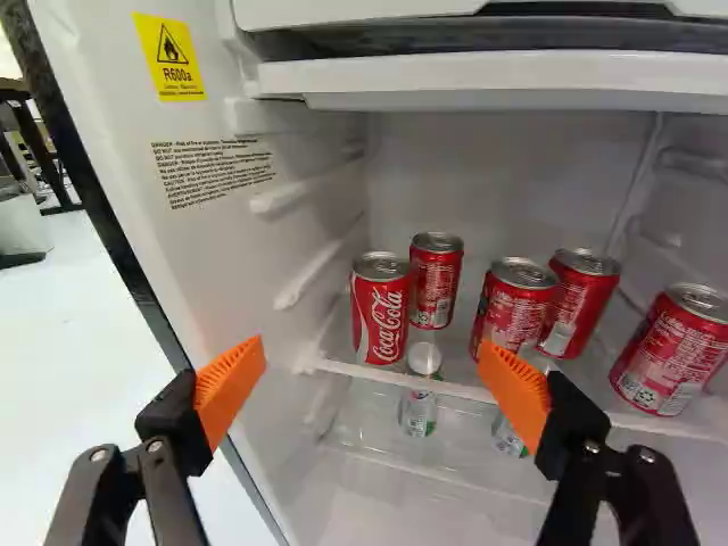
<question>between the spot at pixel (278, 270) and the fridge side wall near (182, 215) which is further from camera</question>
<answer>The spot at pixel (278, 270) lies farther out.</answer>
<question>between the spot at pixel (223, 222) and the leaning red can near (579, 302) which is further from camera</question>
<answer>The leaning red can near (579, 302) lies farther out.</answer>
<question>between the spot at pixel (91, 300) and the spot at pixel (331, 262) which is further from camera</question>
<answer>The spot at pixel (91, 300) lies farther out.</answer>
